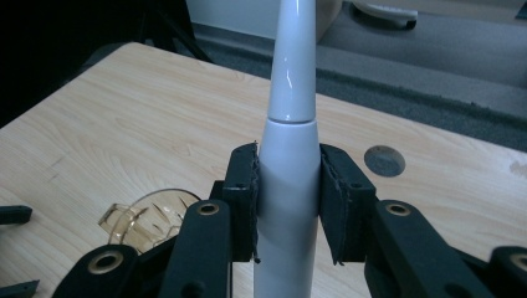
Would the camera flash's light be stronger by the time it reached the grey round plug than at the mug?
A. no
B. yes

A.

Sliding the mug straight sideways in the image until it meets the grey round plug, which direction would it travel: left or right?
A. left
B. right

B.

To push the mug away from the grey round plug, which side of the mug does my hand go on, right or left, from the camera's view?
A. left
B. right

B.

